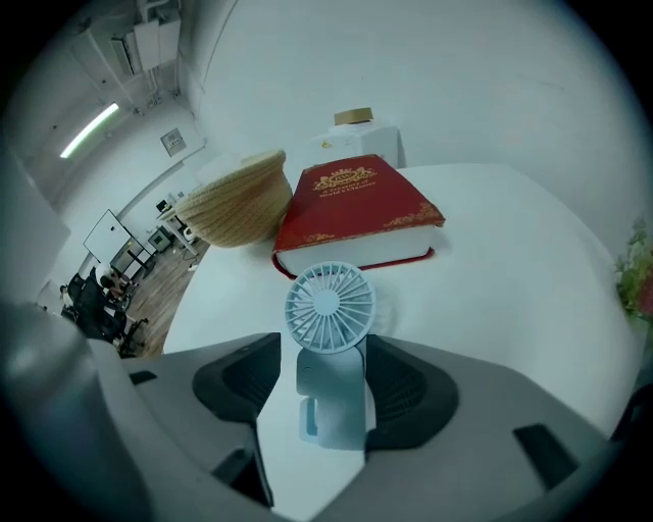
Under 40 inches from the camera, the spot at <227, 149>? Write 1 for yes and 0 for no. 0
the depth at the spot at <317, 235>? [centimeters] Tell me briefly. In camera coordinates, the spot at <317, 235> has a depth of 17.4 centimeters.
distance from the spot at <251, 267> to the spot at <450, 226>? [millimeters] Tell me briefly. Taking depth into account, the spot at <251, 267> and the spot at <450, 226> are 330 millimeters apart.
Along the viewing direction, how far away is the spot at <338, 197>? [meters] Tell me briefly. The depth of the spot at <338, 197> is 0.219 meters.
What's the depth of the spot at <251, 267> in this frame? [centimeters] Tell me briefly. The spot at <251, 267> has a depth from the camera of 24.7 centimeters.
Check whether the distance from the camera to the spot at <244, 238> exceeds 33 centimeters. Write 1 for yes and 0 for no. 0
